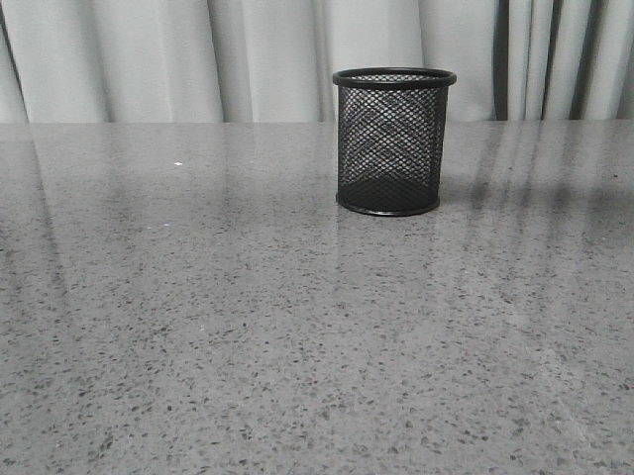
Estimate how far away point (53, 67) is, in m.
0.645
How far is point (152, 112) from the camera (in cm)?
70.7
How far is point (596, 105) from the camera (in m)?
0.682
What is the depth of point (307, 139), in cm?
69.2
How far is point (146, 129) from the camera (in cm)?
71.3
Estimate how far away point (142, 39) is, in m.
0.678
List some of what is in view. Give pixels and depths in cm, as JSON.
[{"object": "grey pleated curtain", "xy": [62, 61], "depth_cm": 64.1}, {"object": "black wire mesh bucket", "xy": [391, 124], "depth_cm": 33.2}]
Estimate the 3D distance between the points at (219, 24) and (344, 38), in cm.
17.8
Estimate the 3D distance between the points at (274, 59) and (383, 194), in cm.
36.9
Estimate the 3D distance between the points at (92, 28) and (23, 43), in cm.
8.7
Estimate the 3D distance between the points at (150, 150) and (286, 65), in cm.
24.7
